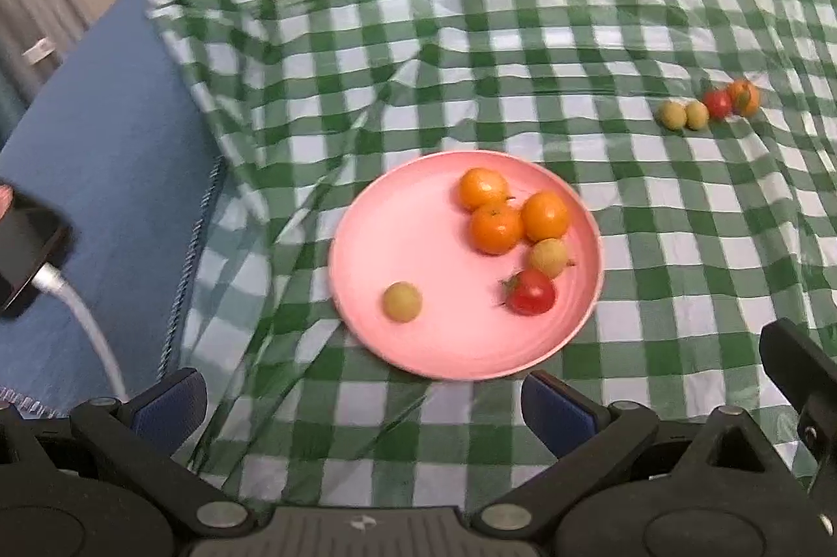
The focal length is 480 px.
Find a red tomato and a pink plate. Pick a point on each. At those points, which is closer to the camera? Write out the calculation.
Red tomato: at (529, 289), depth ≈ 31.1 cm
Pink plate: at (403, 228), depth ≈ 38.2 cm
Depths: 31.1 < 38.2
Closer: red tomato
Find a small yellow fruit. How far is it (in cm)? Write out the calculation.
Location: (403, 302)
Edges: (402, 282), (402, 322)
Size in the image = 322 − 282 = 40 px
Actual size ≈ 2.8 cm
Depth = focal length × actual size ÷ size in the image = 480 × 2.8 ÷ 40 = 33.6 cm
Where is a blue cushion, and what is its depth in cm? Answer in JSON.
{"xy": [113, 143], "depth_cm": 32.0}
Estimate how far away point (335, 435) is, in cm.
30.6
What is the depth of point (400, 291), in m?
0.335
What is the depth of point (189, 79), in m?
0.387
